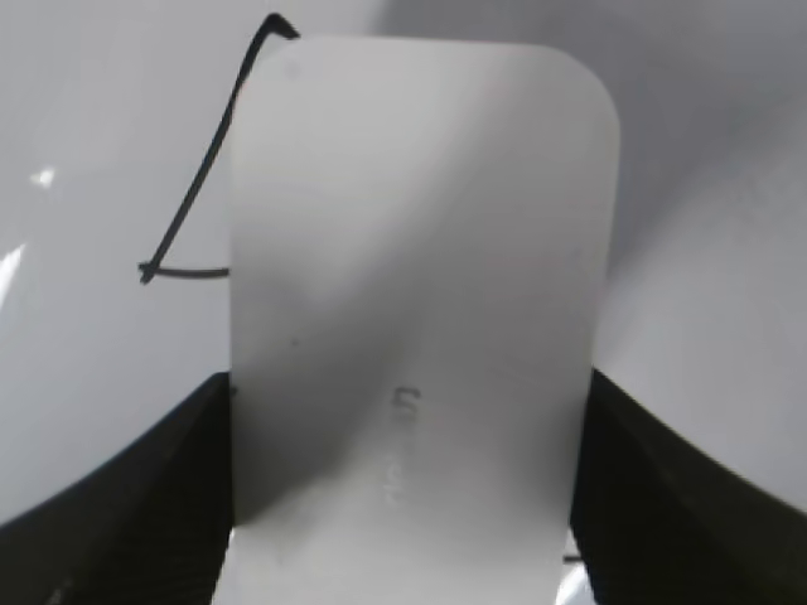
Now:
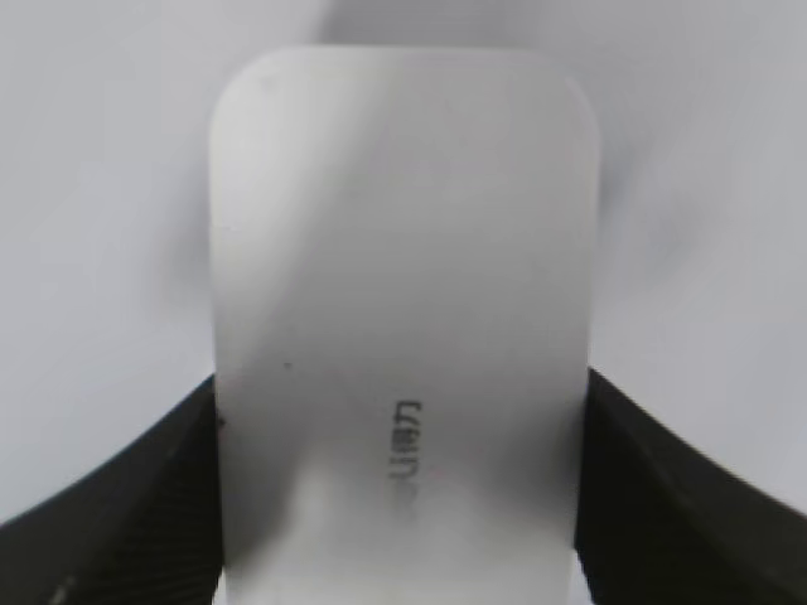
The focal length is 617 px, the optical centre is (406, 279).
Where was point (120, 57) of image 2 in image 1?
out of view
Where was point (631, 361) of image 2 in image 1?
[780, 212]
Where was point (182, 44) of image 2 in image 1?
out of view
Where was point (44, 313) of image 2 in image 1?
[160, 127]
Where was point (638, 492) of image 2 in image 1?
on the gripper
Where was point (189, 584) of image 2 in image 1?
on the gripper
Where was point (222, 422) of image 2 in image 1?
on the gripper
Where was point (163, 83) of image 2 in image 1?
out of view
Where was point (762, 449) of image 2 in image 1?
out of view
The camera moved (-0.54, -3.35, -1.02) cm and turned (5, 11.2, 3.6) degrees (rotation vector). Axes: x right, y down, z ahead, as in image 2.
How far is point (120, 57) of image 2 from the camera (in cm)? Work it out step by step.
In image 1: out of view, so can't triangulate
Estimated depth ≈ 16.7 cm
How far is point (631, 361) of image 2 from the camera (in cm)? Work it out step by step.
In image 1: (780, 212)
Lens distortion: small
Without the rotation = (780, 212) rotated by (-5, -11.2, -3.6) degrees = (626, 252)
Disparity in y = 252 - 361 = -109 px
Pixels from centre = 252 - 279 = -27 px
Depth = (focal length × move down - pixels from centre × move ahead) / disparity = (617 × (-3.35) - (-27) × (-1.02)) / (-109) = (-2066.95 - 27.54) / (-109) = -2094.49 / (-109) = 19.2 cm
